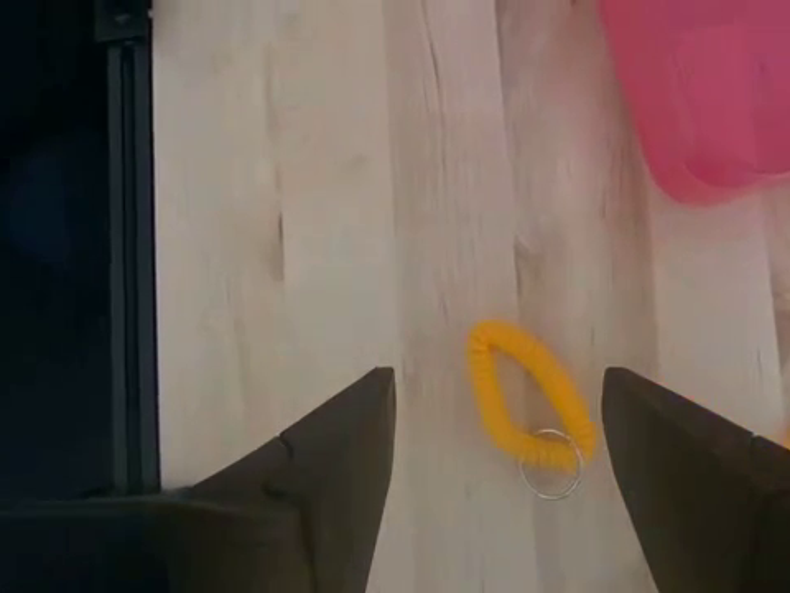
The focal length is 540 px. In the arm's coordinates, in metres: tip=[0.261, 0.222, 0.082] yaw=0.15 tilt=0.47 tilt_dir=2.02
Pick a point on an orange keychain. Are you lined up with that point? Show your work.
Orange keychain: at (527, 396)
Where the gripper would land: (517, 371)
Gap right in the picture ~ 0.005 m
Gap up in the picture ~ -0.009 m
Picture right, in the arm's axes = (cos(yaw), sin(yaw)) = (cos(0.15), sin(0.15)) = (0.989, 0.149)
Picture up, in the arm's axes = (-sin(yaw), cos(yaw)) = (-0.149, 0.989)
Move = gap right * picture right + gap up * picture up = 0.005 * (0.989, 0.149) + (-0.009) * (-0.149, 0.989) = (0.006, -0.008) m
Goal = tip + move = (0.261, 0.222) + (0.006, -0.008) = (0.267, 0.214) m
Length of the move = sqrt(0.006**2 + (-0.008)**2) = 0.010 m
Lined up (within 0.02 m)? 0.010 < 0.02, so yes
